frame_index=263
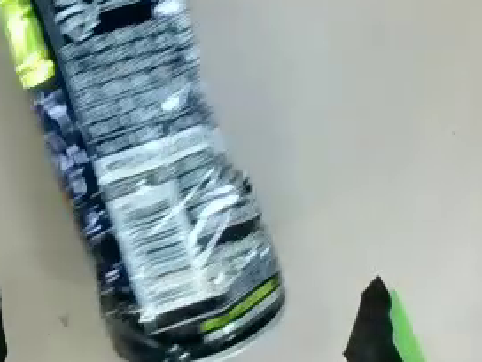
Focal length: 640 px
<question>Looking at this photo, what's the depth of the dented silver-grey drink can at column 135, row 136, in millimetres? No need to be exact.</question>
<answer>about 144 mm</answer>
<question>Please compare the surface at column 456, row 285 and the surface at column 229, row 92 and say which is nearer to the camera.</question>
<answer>the surface at column 229, row 92</answer>
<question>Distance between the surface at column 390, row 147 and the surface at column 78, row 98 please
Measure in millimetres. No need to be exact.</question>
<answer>about 116 mm</answer>
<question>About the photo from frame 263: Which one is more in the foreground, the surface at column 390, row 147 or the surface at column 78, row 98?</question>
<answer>the surface at column 78, row 98</answer>
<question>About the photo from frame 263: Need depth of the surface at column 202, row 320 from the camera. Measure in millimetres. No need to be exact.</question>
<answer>about 156 mm</answer>
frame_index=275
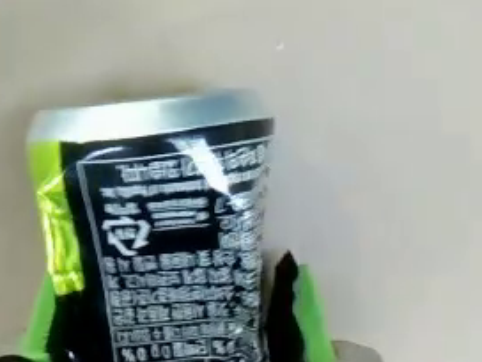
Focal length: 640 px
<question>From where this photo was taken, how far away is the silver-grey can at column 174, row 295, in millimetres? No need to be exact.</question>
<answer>about 119 mm</answer>
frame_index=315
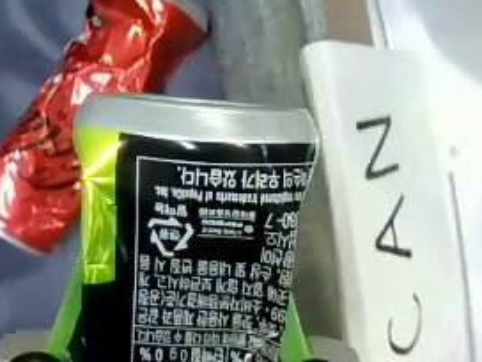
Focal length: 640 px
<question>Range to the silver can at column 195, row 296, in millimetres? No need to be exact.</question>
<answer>about 114 mm</answer>
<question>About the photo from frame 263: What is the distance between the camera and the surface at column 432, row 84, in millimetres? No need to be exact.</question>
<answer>about 214 mm</answer>
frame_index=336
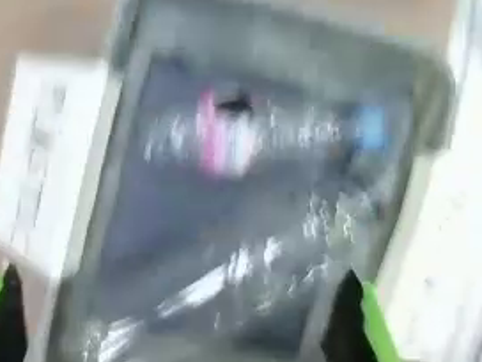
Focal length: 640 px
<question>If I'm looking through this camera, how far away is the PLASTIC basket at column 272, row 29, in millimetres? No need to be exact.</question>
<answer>about 412 mm</answer>
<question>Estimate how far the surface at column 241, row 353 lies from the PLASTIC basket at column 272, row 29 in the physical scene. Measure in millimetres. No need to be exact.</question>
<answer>about 237 mm</answer>
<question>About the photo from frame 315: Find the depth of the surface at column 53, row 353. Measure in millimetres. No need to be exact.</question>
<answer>about 113 mm</answer>
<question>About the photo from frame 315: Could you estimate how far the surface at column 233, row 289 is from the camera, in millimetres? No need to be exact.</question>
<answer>about 114 mm</answer>
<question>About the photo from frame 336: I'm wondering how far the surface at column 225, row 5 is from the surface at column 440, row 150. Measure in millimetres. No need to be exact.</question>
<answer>about 165 mm</answer>
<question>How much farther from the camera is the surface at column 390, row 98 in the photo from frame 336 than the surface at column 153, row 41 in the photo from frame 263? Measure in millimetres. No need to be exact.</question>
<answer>319 mm</answer>
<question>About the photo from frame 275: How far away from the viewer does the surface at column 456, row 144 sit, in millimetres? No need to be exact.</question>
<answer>about 174 mm</answer>
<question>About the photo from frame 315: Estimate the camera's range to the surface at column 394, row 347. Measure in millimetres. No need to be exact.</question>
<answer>about 221 mm</answer>
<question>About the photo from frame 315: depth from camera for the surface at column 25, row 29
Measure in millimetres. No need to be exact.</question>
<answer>about 296 mm</answer>
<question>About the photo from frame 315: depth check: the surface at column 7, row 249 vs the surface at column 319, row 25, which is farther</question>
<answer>the surface at column 7, row 249</answer>
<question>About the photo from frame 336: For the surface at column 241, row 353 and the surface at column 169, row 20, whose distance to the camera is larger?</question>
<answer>the surface at column 241, row 353</answer>
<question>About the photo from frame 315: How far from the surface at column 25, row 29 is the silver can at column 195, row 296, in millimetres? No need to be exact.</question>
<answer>about 227 mm</answer>
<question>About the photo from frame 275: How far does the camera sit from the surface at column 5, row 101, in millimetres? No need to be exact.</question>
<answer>about 147 mm</answer>
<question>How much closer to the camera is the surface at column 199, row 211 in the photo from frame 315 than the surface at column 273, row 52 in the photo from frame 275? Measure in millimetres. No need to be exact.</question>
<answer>49 mm</answer>
